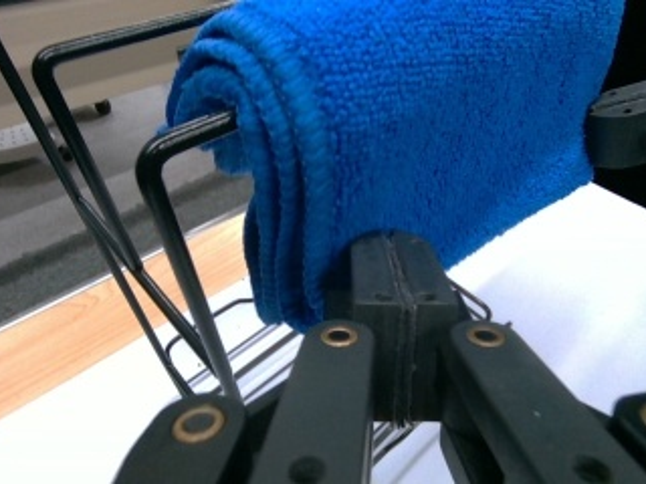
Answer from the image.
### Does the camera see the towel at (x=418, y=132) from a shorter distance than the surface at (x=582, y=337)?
yes

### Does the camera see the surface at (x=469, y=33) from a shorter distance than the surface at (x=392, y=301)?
no

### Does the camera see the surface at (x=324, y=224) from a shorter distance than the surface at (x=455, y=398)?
no

